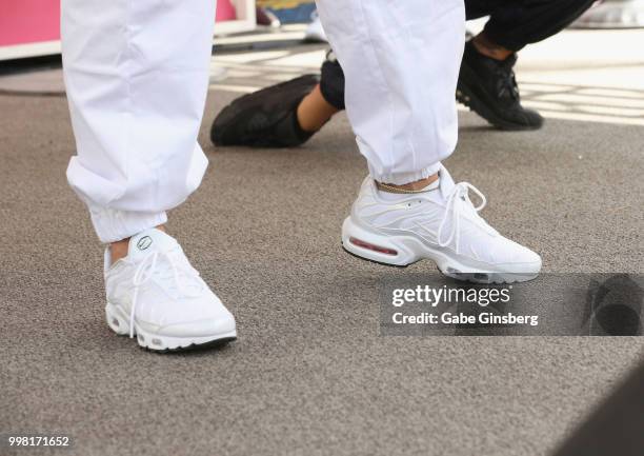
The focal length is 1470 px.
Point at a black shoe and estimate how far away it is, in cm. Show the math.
Pixel: (265, 117)
Endpoints: (212, 139), (319, 81)
Size in the image = √((319 − 212)² + (139 − 81)²) = 122 px
True size ≈ 24.2 cm
Depth = focal length × true size ÷ size in the image = 1470 × 24.2 ÷ 122 = 291.6 cm
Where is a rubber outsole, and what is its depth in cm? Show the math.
Pixel: (419, 253)
Endpoints: (343, 238), (537, 276)
Size in the image = √((537 − 343)² + (276 − 238)²) = 198 px
True size ≈ 26.8 cm
Depth = focal length × true size ÷ size in the image = 1470 × 26.8 ÷ 198 = 199.0 cm
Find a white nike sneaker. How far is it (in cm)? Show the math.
Pixel: (435, 233)
Endpoints: (353, 212), (540, 260)
Size in the image = √((540 − 353)² + (260 − 212)²) = 193 px
True size ≈ 26.1 cm
Depth = focal length × true size ÷ size in the image = 1470 × 26.1 ÷ 193 = 198.8 cm
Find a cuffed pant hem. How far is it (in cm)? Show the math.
Pixel: (123, 222)
Endpoints: (94, 224), (166, 220)
Size in the image = √((166 − 94)² + (224 − 220)²) = 72 px
True size ≈ 8.9 cm
Depth = focal length × true size ÷ size in the image = 1470 × 8.9 ÷ 72 = 181.7 cm
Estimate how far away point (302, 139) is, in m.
2.914
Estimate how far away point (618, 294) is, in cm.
193.0
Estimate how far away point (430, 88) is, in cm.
187.6
